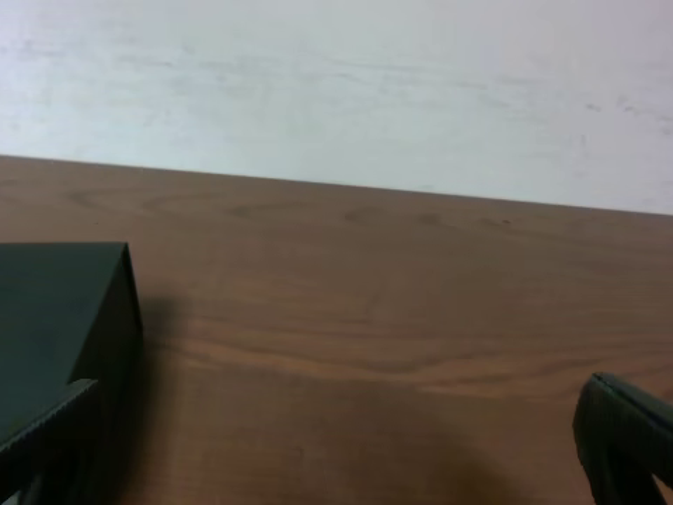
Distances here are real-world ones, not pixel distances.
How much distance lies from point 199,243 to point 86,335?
245 millimetres

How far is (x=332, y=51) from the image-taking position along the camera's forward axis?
21.00 inches

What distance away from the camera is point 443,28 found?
0.519m

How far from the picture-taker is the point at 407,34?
522mm

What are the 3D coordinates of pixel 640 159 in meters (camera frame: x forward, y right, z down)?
(0.587, 0.384, -0.118)

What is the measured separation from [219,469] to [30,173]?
1.668 feet

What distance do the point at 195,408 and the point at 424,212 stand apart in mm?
374

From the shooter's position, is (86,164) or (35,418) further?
(86,164)

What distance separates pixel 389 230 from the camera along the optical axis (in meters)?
0.522

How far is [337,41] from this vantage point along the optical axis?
52.8 centimetres

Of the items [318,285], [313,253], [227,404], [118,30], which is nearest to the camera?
[227,404]

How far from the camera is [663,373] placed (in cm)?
35.9

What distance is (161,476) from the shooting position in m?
0.251

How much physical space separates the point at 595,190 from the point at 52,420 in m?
0.670

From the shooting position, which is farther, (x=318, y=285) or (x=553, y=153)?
(x=553, y=153)

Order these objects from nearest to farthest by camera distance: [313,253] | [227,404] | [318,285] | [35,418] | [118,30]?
1. [35,418]
2. [227,404]
3. [318,285]
4. [313,253]
5. [118,30]

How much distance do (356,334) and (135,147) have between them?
426 millimetres

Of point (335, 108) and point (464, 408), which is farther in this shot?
point (335, 108)

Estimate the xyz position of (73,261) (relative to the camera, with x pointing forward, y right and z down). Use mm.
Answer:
(278, -165, 6)

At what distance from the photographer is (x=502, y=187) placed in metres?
0.612

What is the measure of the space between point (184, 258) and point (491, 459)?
312mm

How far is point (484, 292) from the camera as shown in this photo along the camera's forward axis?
0.433 metres

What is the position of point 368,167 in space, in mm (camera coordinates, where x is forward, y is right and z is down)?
(604, 41, -112)
